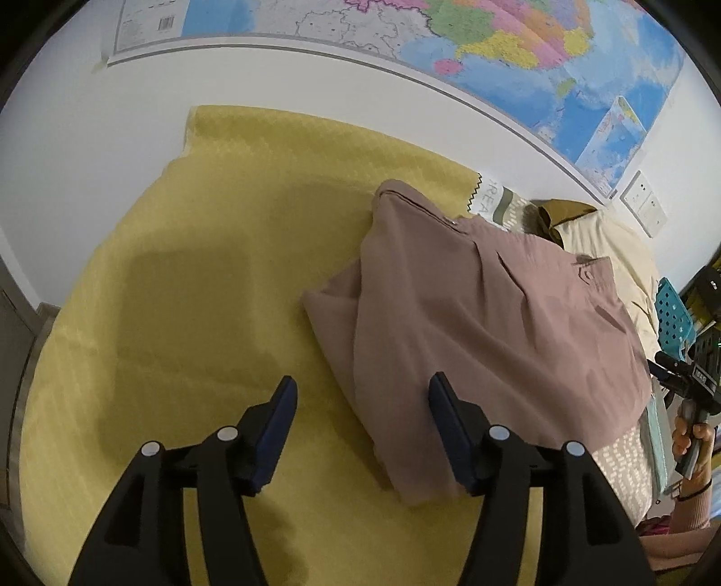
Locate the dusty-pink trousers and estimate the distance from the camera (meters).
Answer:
(487, 325), 0.172 meters

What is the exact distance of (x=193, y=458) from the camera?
67mm

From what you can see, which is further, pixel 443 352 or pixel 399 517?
pixel 443 352

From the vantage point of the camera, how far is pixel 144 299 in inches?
5.28

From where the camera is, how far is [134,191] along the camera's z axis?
0.660 ft

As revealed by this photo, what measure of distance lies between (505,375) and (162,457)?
0.174m

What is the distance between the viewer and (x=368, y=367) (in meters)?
0.136

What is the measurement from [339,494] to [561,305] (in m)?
0.255

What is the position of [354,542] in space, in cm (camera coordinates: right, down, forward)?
(-0.2, 10.8, 9.9)

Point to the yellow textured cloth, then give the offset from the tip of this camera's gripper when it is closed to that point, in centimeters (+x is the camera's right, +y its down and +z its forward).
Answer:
(225, 280), offset (-8.5, -5.5, 3.4)

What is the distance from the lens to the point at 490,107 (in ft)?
0.883

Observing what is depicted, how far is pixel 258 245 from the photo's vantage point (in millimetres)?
192

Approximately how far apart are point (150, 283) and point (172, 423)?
9.1cm

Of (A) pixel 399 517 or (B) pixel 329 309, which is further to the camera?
(B) pixel 329 309

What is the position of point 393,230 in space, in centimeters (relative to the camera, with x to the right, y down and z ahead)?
(2.4, -5.7, 19.3)

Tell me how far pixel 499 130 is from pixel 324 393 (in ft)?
1.286

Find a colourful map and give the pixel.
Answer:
(518, 50)

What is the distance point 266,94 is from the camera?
10.01 inches

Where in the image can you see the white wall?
[113,135]

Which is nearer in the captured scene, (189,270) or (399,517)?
(399,517)

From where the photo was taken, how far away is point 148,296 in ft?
0.447
